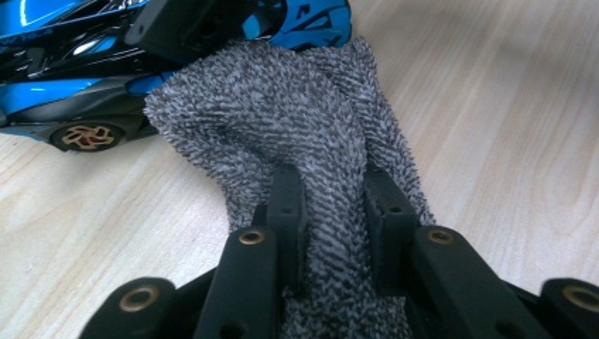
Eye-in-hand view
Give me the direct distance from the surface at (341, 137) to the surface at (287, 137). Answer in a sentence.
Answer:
I'd say 15mm.
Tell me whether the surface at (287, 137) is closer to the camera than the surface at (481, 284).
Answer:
No
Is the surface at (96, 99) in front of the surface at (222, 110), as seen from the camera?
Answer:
No
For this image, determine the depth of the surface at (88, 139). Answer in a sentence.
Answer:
That's 118mm.
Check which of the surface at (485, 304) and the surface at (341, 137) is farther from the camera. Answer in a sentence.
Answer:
The surface at (341, 137), it's more distant.
